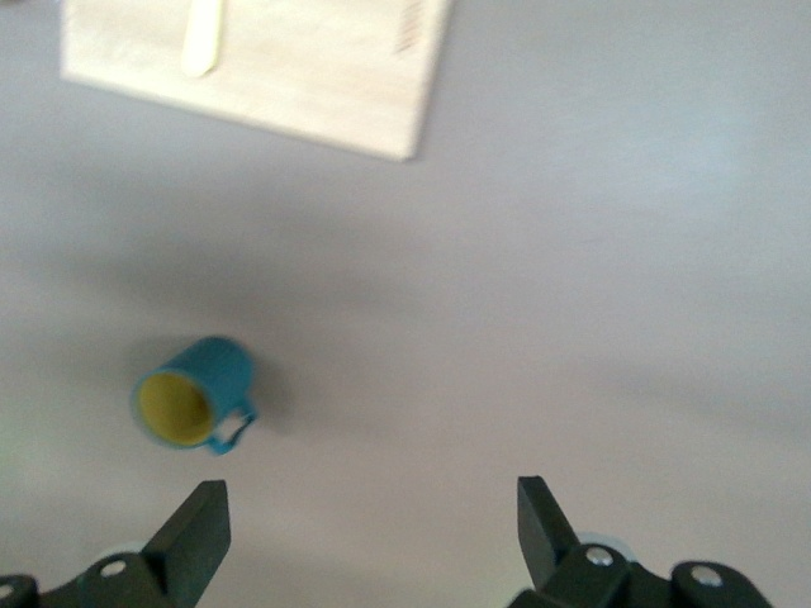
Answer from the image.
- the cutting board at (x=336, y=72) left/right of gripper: left
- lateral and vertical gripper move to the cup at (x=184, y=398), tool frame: 21.2 centimetres to the left, 7.1 centimetres down
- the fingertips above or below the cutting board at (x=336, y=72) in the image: below
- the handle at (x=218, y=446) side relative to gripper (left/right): left
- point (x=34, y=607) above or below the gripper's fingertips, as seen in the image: below
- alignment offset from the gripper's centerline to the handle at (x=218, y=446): 18.0 centimetres to the left, 12.2 centimetres down
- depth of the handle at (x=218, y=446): 49.9 centimetres
